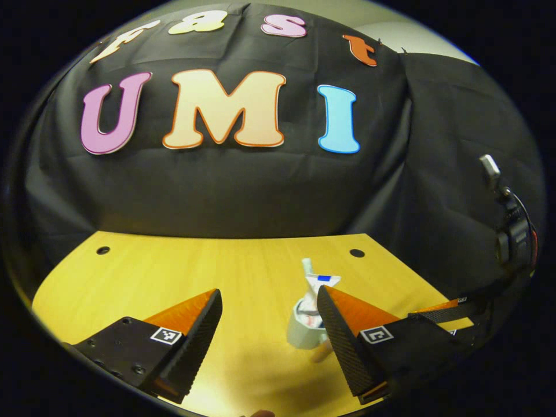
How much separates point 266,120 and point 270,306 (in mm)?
550

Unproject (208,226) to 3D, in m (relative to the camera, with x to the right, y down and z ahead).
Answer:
(-0.224, 0.067, 0.569)

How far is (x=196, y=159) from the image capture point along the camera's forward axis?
47.6 cm

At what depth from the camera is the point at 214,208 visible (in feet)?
1.807

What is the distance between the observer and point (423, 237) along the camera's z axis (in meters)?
0.587

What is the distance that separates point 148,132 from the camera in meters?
0.390

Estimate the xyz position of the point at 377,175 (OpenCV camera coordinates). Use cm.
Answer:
(37.4, -14.3, 61.7)

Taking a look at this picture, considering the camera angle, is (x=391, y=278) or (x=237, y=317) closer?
(x=237, y=317)

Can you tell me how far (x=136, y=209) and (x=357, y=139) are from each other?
784mm

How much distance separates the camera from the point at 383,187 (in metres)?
0.652

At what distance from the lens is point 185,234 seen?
553mm

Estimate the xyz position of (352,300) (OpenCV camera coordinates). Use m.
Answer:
(0.055, 0.076, 0.113)

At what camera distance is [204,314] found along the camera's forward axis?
9.3cm

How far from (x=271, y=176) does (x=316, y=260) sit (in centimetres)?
31.9

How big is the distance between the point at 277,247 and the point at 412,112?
32.94 inches

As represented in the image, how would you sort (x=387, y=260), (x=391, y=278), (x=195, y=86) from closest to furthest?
(x=195, y=86) < (x=391, y=278) < (x=387, y=260)

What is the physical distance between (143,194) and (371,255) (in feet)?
2.561

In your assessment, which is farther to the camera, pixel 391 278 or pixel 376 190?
pixel 376 190

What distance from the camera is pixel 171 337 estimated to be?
2.24 inches

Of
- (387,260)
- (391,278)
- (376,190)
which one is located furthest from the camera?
(376,190)

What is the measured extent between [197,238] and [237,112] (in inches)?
18.47

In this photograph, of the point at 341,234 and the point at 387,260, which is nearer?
the point at 387,260

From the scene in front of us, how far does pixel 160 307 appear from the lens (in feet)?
0.876
